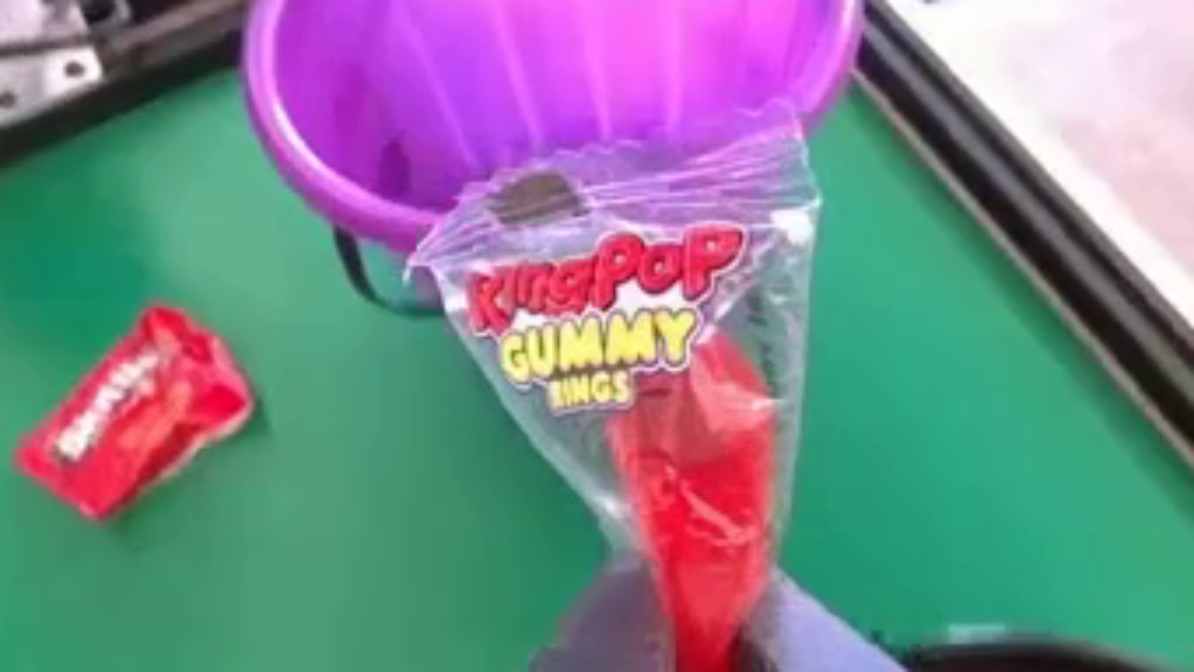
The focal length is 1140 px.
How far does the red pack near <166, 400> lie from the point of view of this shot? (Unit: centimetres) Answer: 40.7 centimetres, roughly.
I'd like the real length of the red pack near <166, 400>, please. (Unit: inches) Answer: Somewhere around 3.0 inches.
